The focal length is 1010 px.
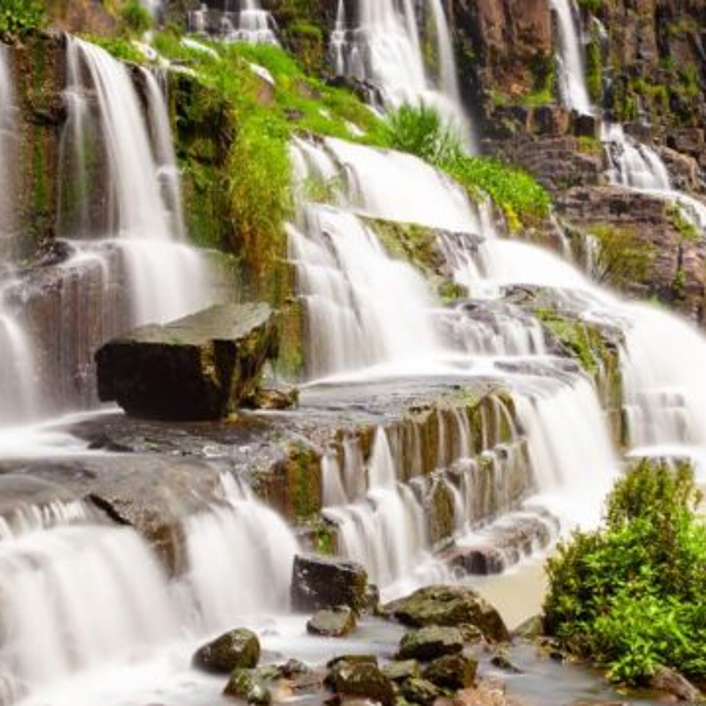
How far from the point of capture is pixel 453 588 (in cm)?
705

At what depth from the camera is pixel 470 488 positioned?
10286 millimetres

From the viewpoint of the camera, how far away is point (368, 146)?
74.3 feet

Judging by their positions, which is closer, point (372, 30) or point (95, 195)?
point (95, 195)

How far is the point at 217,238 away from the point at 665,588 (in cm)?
783

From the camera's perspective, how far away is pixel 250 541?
7.44 meters

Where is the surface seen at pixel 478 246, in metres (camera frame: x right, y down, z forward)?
(2.31, -1.95, 18.99)

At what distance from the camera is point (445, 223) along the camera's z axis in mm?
21309

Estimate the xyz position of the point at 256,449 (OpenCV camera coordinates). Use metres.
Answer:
(-0.80, 0.79, 8.25)

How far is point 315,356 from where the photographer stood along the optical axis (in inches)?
513

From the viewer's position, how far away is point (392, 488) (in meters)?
9.31

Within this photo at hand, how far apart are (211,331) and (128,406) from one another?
43.0 inches

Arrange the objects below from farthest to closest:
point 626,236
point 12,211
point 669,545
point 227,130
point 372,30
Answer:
point 372,30 → point 626,236 → point 227,130 → point 12,211 → point 669,545

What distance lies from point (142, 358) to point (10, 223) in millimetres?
2871

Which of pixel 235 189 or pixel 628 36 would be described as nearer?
pixel 235 189

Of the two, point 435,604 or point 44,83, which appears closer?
point 435,604

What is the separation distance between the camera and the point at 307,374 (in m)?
12.8

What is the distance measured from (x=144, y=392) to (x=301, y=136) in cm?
1147

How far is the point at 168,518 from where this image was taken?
6857 mm

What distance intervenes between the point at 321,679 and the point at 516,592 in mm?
2902

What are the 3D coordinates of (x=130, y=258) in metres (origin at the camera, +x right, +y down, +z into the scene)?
(-2.47, -1.04, 11.17)

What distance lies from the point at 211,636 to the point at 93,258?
17.7ft

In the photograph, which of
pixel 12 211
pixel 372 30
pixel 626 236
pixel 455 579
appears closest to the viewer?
pixel 455 579
